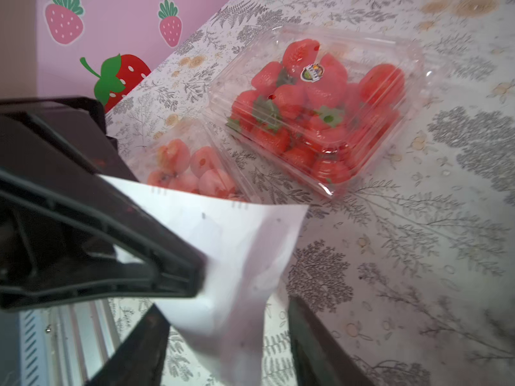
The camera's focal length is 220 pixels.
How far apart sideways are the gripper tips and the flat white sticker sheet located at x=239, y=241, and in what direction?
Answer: right 0.3 cm
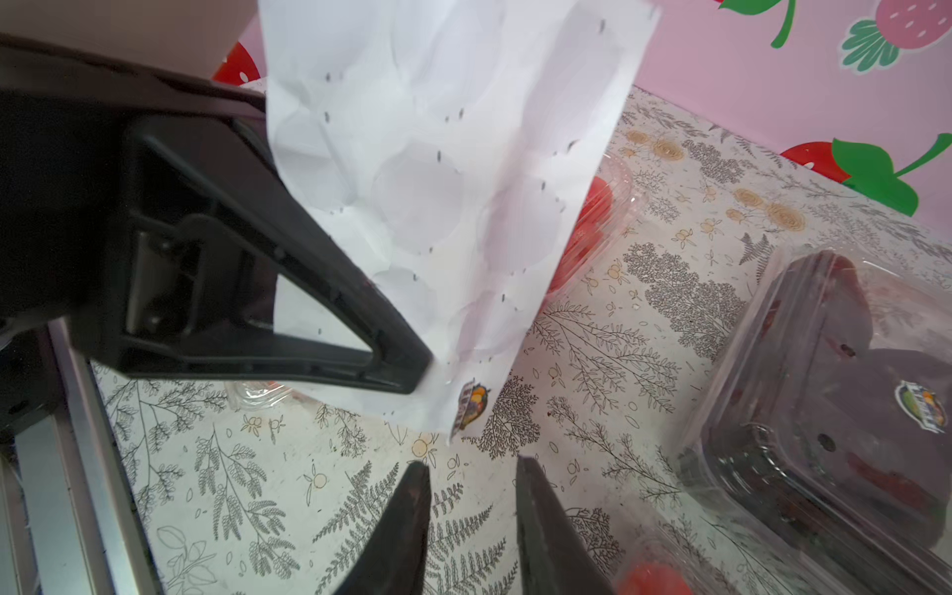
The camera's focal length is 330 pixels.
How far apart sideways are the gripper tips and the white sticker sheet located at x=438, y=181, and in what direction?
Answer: left 0.8 cm
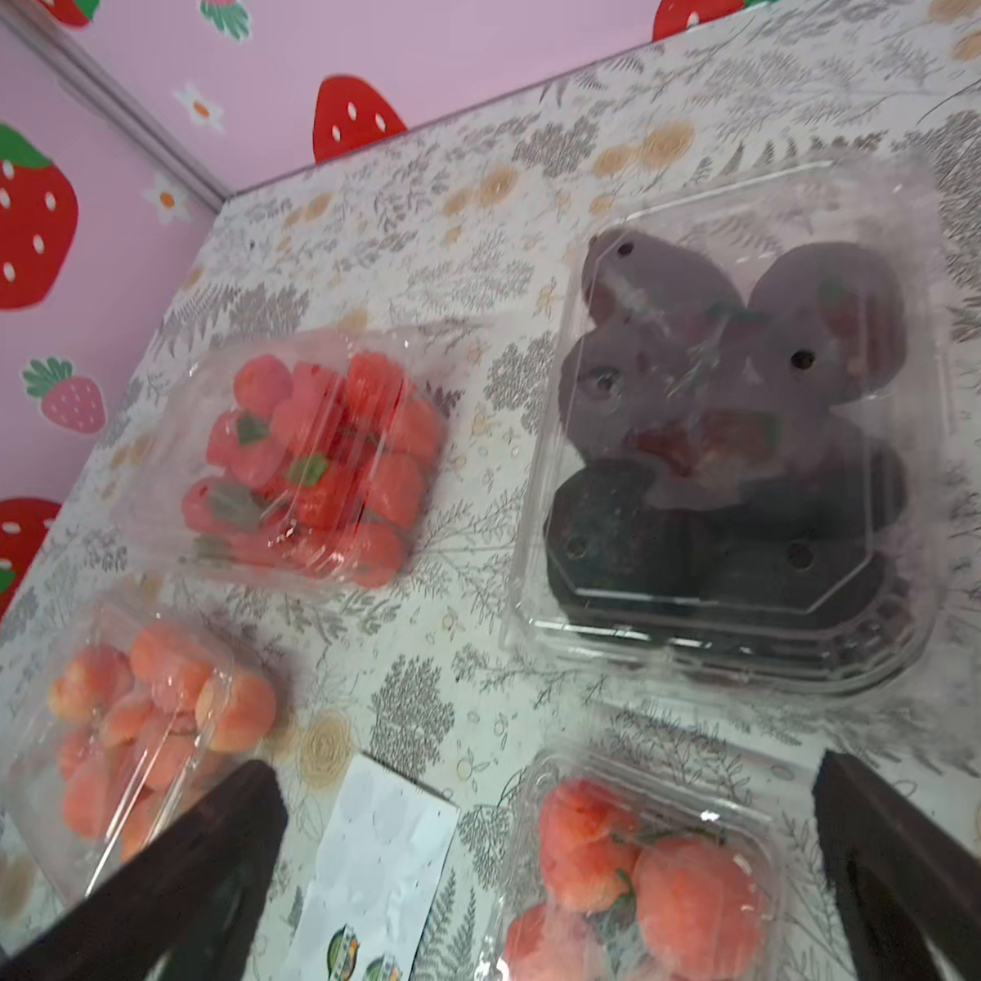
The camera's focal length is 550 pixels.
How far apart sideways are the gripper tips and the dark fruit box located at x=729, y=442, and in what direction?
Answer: right 6.4 cm
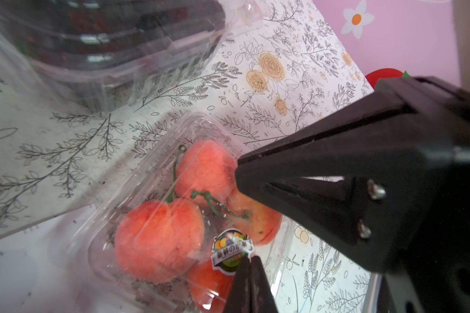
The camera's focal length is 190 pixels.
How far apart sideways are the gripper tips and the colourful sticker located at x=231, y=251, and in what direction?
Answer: left 1.0 cm
